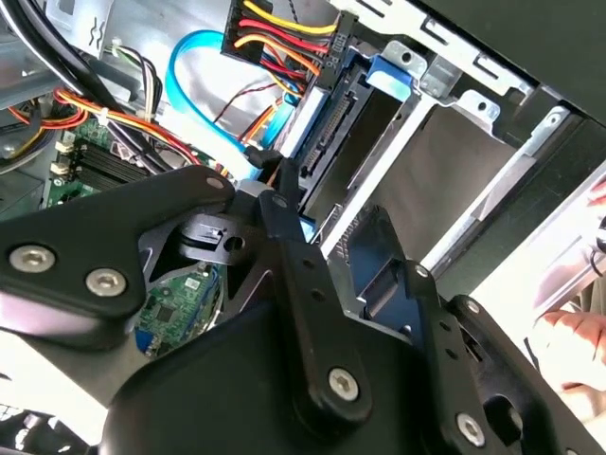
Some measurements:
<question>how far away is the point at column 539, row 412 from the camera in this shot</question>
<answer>Approx. 85 mm</answer>
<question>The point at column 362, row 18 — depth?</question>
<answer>Approx. 119 mm</answer>
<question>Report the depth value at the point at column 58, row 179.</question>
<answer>Approx. 311 mm</answer>
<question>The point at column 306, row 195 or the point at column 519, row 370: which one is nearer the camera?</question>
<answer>The point at column 519, row 370</answer>
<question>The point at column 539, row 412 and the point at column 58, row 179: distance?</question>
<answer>Approx. 353 mm</answer>
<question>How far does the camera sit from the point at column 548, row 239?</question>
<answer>Approx. 363 mm</answer>
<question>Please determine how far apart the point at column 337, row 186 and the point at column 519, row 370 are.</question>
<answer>Approx. 98 mm</answer>
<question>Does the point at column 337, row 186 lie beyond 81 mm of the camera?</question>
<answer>Yes</answer>
